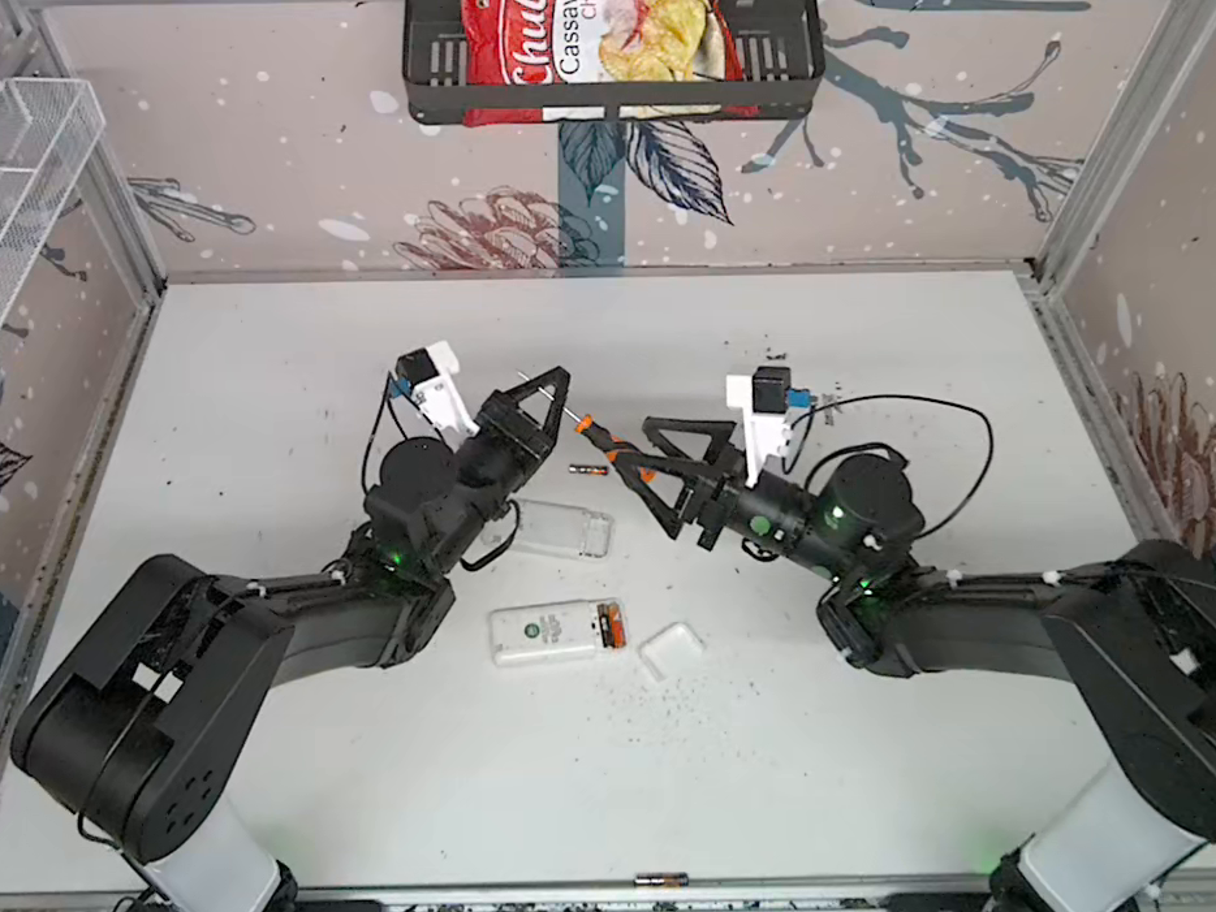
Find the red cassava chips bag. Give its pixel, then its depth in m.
(539, 8), 0.883 m
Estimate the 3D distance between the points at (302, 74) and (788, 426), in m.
0.68
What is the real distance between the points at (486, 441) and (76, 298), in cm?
64.2
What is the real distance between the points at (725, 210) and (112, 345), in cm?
81.1
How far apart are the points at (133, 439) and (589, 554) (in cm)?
54.1
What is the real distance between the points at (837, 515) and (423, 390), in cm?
34.3
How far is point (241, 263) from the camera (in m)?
1.27
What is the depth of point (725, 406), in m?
0.74
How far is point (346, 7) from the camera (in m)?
1.01
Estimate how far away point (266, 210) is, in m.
1.20
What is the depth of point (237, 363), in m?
1.16
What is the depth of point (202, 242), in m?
1.24
